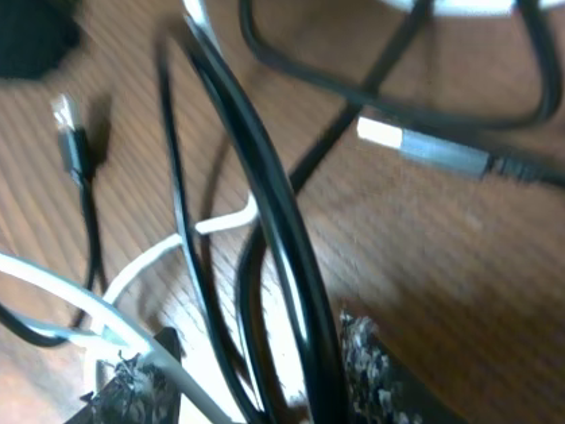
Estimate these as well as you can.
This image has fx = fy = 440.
The camera is separated from the spot at (271, 318) by one hundred thirty millimetres.
In camera coordinates, the spot at (240, 365) has a depth of one hundred thirty-two millimetres.
The camera depth at the spot at (463, 92) is one hundred twenty-two millimetres.
Between the spot at (500, 241) and the spot at (188, 158), the one lying at greater depth is the spot at (188, 158).
The camera depth at the spot at (456, 81) is one hundred twenty-three millimetres.
